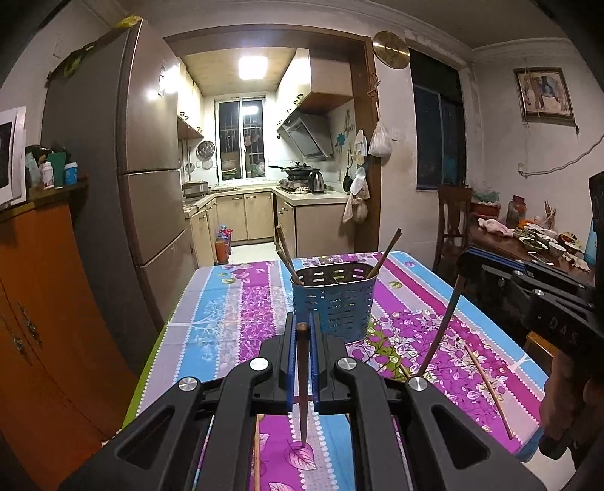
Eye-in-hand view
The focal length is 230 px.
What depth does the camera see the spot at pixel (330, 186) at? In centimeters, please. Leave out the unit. 245.1
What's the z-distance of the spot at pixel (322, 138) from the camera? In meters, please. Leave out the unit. 2.214
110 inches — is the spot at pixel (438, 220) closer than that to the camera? yes
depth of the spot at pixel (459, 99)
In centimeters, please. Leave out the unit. 155.1
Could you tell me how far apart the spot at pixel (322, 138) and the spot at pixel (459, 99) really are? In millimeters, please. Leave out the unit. 1603
